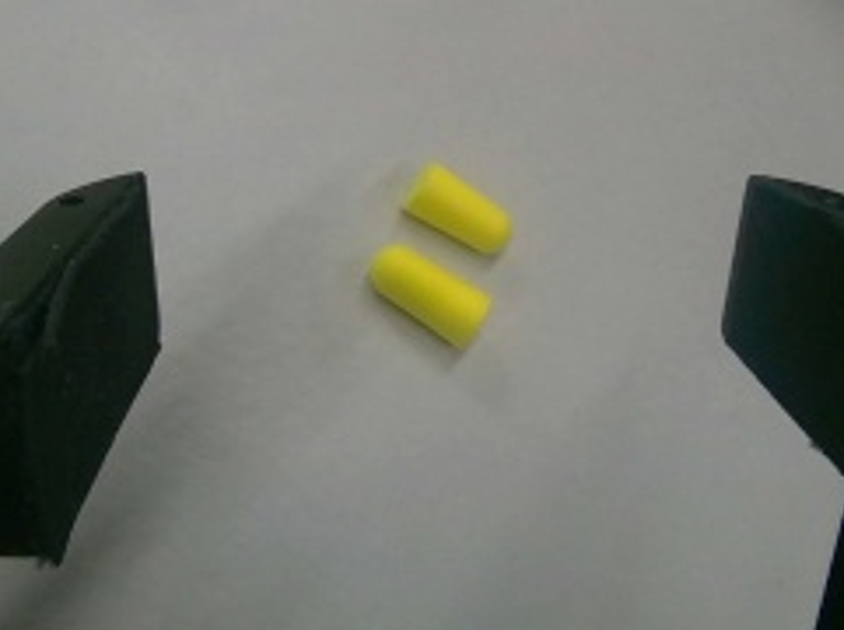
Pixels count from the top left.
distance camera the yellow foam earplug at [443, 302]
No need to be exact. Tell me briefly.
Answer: The yellow foam earplug at [443, 302] appears at a camera distance of 0.15 meters.
